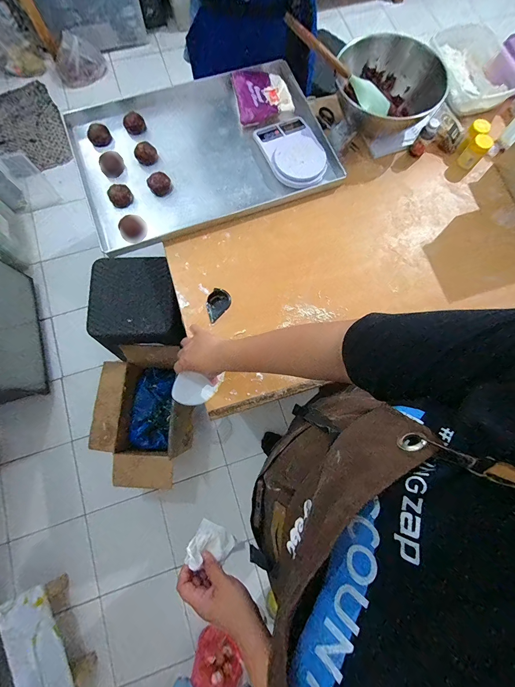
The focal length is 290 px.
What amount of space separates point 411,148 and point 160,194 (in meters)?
0.615

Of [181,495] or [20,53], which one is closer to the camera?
[181,495]

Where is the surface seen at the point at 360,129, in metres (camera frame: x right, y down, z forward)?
(0.253, -0.526, 0.719)

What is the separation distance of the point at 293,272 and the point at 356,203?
0.772 ft

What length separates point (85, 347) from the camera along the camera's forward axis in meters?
1.390

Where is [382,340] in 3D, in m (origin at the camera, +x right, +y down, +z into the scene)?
(0.138, -0.004, 0.321)

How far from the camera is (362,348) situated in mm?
333

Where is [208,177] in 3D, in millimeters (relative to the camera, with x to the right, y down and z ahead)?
(-120, -405, 712)

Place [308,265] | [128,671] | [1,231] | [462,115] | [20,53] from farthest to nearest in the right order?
[20,53], [1,231], [128,671], [462,115], [308,265]

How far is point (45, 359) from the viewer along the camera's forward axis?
49.59 inches

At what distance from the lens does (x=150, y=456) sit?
964mm

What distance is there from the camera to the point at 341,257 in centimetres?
66.9

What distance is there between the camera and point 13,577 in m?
1.050

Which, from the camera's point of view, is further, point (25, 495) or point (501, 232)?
point (25, 495)

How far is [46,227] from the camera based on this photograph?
138.9 cm

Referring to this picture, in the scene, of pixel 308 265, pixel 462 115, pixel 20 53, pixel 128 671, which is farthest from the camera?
pixel 20 53

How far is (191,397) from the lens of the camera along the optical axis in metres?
0.573

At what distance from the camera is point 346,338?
13.53 inches

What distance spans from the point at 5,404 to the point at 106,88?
1706 mm

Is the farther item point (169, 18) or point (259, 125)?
point (169, 18)

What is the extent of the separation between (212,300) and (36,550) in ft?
4.054

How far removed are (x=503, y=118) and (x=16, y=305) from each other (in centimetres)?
173.5

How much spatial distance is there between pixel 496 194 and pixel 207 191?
27.47 inches
